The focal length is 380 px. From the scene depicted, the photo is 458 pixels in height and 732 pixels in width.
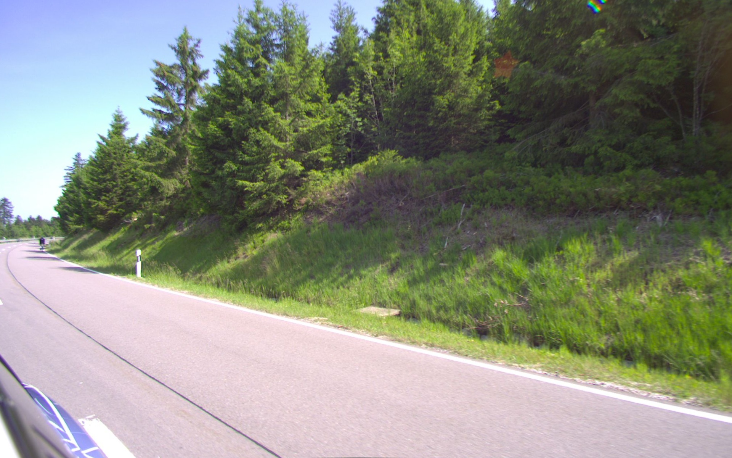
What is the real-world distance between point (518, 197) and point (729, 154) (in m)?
4.49

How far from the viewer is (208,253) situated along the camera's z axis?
15.9 m

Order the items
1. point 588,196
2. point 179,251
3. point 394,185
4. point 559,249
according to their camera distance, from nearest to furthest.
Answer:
point 559,249
point 588,196
point 394,185
point 179,251

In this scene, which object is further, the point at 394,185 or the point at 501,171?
the point at 394,185

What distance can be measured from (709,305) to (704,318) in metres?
0.24

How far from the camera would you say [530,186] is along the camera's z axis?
9.38 meters

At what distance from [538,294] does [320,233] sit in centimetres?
735

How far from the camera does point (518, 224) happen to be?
8.75m

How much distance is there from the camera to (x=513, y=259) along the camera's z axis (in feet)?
26.1

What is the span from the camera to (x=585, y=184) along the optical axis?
8335mm

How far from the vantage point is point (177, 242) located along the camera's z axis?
2014 centimetres

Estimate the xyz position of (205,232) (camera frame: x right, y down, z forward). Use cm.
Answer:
(-775, 24, 1899)

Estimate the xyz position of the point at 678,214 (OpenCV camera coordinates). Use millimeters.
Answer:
(5961, -244, 7119)

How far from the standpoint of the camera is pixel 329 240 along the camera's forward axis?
1186 centimetres

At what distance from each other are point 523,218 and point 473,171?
2.66 metres

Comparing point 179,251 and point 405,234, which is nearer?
point 405,234

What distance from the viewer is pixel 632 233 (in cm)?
704

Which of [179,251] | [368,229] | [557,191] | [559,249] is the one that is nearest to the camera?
[559,249]

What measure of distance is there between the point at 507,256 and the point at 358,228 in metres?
5.11

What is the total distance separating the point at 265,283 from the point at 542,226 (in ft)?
25.5

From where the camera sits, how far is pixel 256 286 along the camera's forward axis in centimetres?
1168

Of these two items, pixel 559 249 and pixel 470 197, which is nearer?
pixel 559 249

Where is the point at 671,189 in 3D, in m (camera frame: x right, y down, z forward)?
(6.10, -0.73, 7.47)
